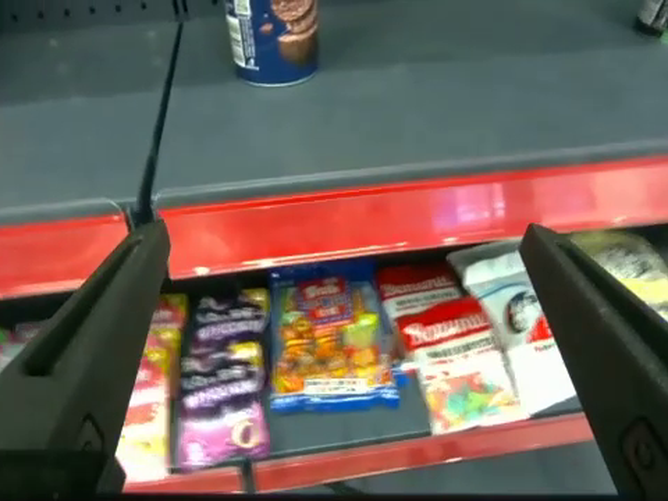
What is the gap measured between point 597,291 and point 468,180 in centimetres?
17.1

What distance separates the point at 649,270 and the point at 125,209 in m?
0.776

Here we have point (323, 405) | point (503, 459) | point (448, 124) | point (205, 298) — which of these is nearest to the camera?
point (448, 124)

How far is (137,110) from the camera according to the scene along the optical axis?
1.044ft

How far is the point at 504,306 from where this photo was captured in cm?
63.9

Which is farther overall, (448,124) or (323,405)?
(323,405)

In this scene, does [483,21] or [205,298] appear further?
[205,298]

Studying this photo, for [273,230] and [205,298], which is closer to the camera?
[273,230]

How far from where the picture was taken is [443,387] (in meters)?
0.584

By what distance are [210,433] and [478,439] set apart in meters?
0.331

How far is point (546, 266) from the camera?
117mm

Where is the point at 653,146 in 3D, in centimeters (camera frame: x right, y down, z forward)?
(19.0, -6.2, 28.2)

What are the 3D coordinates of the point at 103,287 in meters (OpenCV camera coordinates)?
(-0.050, 0.008, 0.096)

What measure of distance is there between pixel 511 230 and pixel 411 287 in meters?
0.434

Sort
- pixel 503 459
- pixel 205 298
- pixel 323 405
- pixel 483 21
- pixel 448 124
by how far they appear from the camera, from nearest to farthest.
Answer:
pixel 448 124 → pixel 483 21 → pixel 323 405 → pixel 205 298 → pixel 503 459

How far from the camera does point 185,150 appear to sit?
0.279 m

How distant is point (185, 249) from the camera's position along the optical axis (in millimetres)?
251

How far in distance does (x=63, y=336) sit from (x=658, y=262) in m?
0.867

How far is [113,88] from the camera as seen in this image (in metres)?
0.344

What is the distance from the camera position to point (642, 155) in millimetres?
279

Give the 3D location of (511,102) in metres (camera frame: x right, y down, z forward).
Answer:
(0.121, -0.101, 0.319)

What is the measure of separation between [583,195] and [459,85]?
0.120m

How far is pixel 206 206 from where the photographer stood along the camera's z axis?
249 mm
